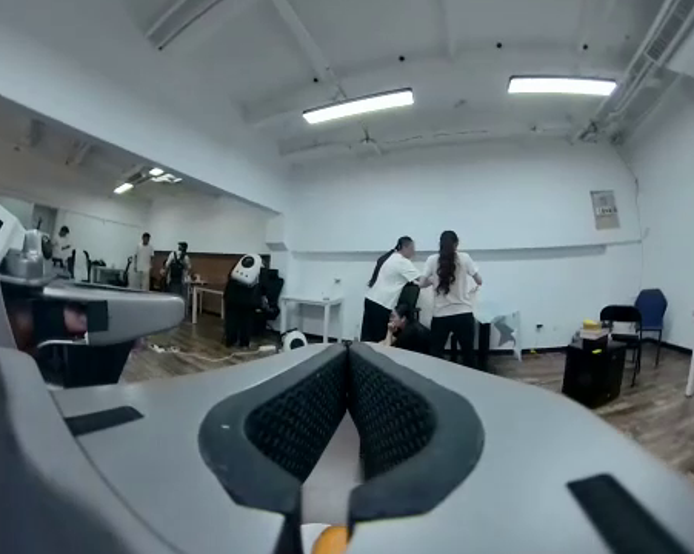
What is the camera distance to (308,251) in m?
4.384

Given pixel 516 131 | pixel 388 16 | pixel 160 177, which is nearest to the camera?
pixel 388 16

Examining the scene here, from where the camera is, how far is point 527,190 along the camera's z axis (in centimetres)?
290.0

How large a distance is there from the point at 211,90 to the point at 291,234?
289.8 cm

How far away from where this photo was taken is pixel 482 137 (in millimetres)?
3013

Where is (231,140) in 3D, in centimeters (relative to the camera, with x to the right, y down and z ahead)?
(-179.8, -201.5, 295.4)

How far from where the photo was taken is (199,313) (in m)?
5.200

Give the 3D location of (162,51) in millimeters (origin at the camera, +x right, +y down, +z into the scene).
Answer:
(-2341, -2618, 1562)

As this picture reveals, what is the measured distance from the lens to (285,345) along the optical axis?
2.985m

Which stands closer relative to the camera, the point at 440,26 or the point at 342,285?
the point at 440,26

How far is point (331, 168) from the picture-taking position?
414.6cm

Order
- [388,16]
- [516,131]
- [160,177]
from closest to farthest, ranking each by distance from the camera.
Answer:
[388,16], [516,131], [160,177]

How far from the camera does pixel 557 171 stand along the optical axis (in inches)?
104.74

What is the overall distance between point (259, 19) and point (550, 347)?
5.799 meters

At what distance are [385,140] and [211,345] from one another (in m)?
4.342

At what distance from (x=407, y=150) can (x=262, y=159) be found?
2579mm

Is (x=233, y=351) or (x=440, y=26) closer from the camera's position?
(x=440, y=26)

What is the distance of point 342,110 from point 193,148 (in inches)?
79.61

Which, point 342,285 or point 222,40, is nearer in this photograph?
point 222,40

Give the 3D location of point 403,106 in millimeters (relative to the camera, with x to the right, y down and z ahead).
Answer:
(872, -2514, 2853)

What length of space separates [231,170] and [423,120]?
10.382 feet

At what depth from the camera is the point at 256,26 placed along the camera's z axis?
1.582 meters

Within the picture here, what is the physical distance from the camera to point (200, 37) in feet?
5.241
